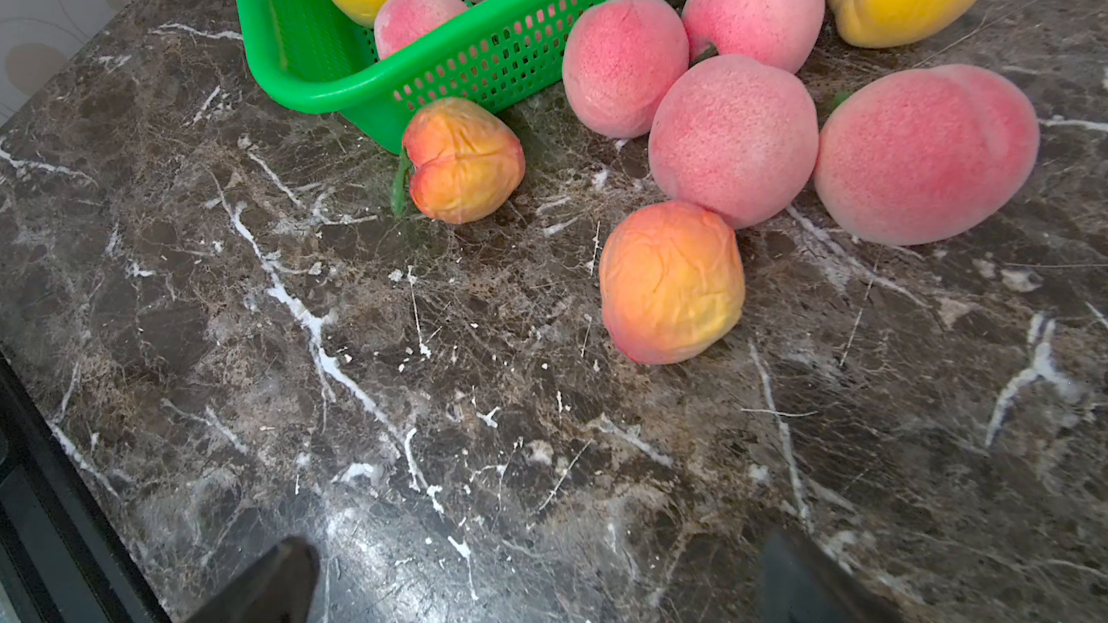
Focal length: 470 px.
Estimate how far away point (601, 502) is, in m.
0.238
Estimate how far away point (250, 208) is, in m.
0.363
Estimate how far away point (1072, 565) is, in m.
0.193
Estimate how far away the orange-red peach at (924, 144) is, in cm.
20.1
